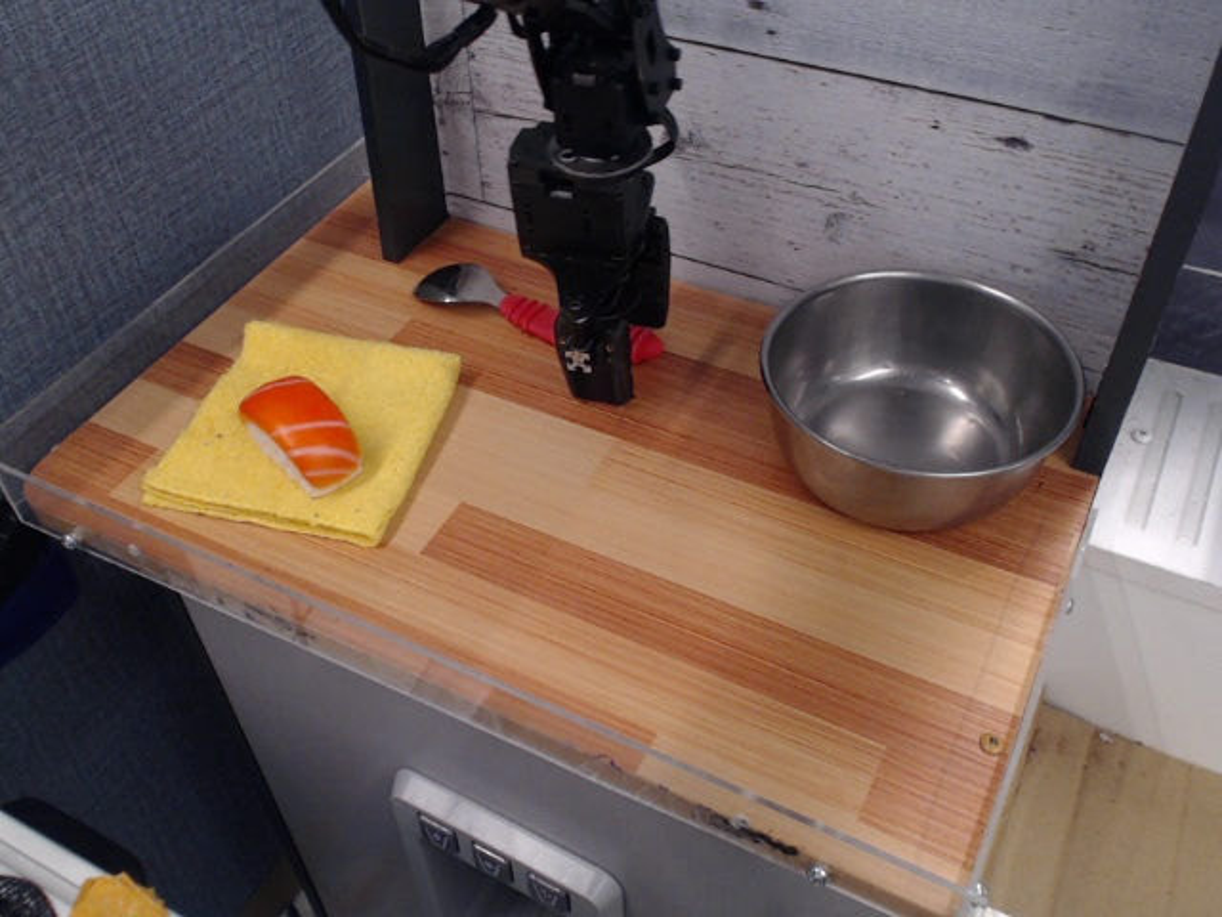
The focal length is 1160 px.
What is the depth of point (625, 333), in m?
0.469
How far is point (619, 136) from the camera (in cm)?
42.6
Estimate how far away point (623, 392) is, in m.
0.490
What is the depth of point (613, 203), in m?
0.446
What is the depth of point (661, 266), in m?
0.515
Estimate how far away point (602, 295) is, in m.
0.455
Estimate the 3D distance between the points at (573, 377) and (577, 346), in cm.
3.3
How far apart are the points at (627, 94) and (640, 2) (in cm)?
3.7
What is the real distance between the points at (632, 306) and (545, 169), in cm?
10.8
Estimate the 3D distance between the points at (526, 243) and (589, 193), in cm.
4.0
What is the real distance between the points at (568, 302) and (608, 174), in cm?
5.2
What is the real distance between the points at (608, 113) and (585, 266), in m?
0.068
